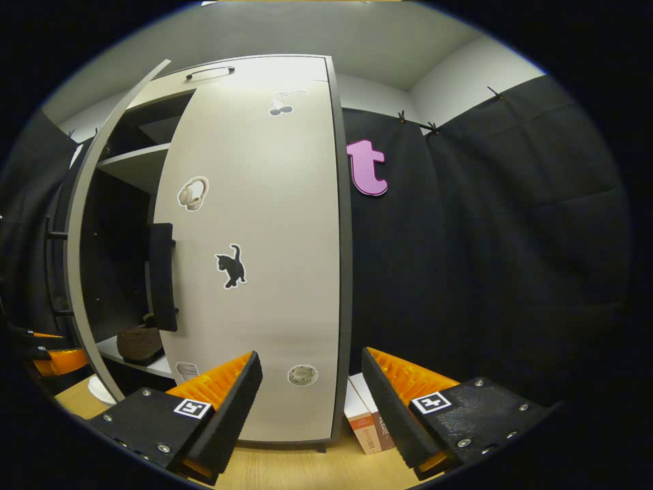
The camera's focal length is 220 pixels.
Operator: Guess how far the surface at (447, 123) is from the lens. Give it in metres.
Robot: Its depth is about 0.822 metres.
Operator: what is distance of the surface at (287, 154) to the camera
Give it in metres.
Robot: That's 0.263 metres.
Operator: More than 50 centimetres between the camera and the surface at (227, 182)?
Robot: no
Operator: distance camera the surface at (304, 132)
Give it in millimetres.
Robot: The surface at (304, 132) sits about 273 millimetres away.
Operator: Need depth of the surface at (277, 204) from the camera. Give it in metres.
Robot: Maybe 0.254 metres.
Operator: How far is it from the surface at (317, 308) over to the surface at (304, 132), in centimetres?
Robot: It comes to 27.3 centimetres.
